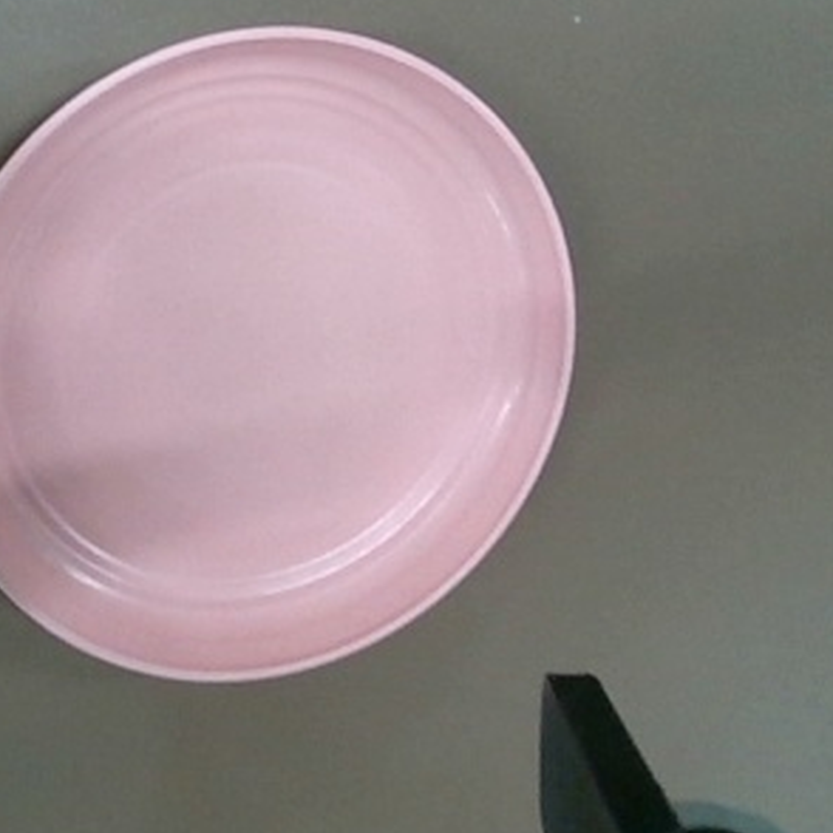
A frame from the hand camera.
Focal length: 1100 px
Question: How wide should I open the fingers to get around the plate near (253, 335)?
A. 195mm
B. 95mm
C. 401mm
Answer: A. 195mm

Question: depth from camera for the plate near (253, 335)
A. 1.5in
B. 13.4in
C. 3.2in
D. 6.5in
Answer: B. 13.4in

